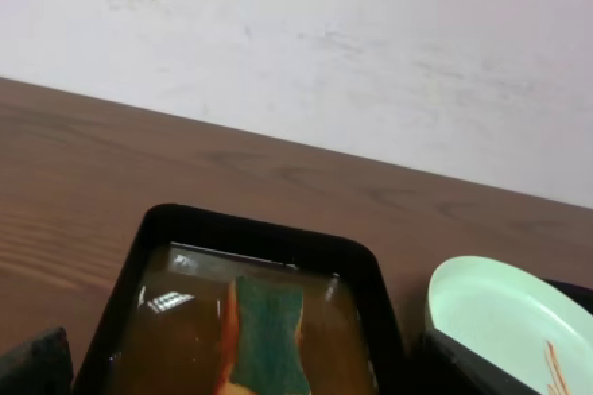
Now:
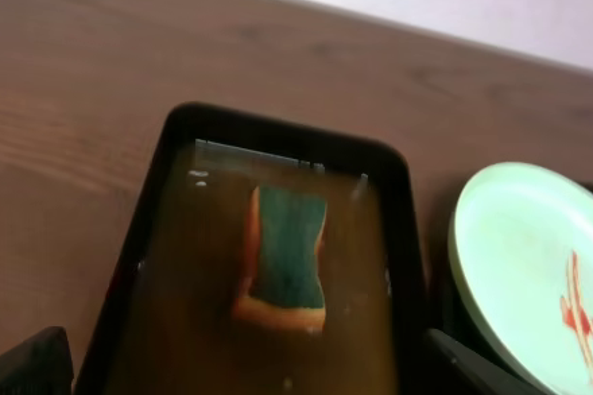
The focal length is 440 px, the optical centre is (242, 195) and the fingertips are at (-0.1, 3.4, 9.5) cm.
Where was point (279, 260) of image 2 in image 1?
[260, 347]
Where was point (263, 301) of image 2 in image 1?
[246, 388]
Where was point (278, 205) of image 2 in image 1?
[255, 293]
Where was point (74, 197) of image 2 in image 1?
[46, 294]
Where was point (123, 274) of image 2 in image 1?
[94, 364]
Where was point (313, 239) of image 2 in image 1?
[293, 327]
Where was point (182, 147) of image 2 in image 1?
[156, 249]
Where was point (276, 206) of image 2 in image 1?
[254, 294]
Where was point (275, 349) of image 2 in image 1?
out of view
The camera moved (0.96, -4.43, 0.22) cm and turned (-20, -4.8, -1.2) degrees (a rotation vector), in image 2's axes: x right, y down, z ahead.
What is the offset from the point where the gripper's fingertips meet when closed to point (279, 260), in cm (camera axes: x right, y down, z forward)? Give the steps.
In image 1: (260, 347)
Lens distortion: small
Corrected for the turn = (260, 347) rotated by (20, 4.8, 1.2) degrees = (294, 189)
Disparity in y = 189 - 260 = -71 px
Pixels from centre = 189 - 195 = -6 px
Depth = (focal length * move down - pixels from centre * move ahead) / disparity = (440 * (-4.43) - (-6) * 0.22) / (-71) = (-1949.2 - (-1.32)) / (-71) = -1947.88 / (-71) = 27.4 cm
Right of the camera = (x - centre x) * depth / focal length = (279 - 242) * 27.4 / 440 = 2.3 cm
Down from the camera = (y - centre y) * depth / focal length = (260 - 195) * 27.4 / 440 = 4.0 cm
Offset = (right, down, depth) - fingertips = (2.3, 4.0, 27.4) - (-0.1, 3.4, 9.5) = (2.4, 0.6, 17.9) cm
Would closing now pinch that exact spot? no
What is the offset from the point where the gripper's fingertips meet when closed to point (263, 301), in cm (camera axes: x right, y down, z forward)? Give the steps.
In image 1: (246, 388)
Lens distortion: small
Corrected for the turn = (246, 388) rotated by (20, 4.8, 1.2) degrees = (279, 224)
Disparity in y = 224 - 301 = -77 px
Pixels from centre = 224 - 195 = 29 px
Depth = (focal length * move down - pixels from centre * move ahead) / disparity = (440 * (-4.43) - 29 * 0.22) / (-77) = (-1949.2 - 6.38) / (-77) = -1955.58 / (-77) = 25.4 cm
Right of the camera = (x - centre x) * depth / focal length = (263 - 242) * 25.4 / 440 = 1.2 cm
Down from the camera = (y - centre y) * depth / focal length = (301 - 195) * 25.4 / 440 = 6.1 cm
Offset = (right, down, depth) - fingertips = (1.2, 6.1, 25.4) - (-0.1, 3.4, 9.5) = (1.3, 2.7, 15.9) cm
Would closing now pinch that exact spot? no
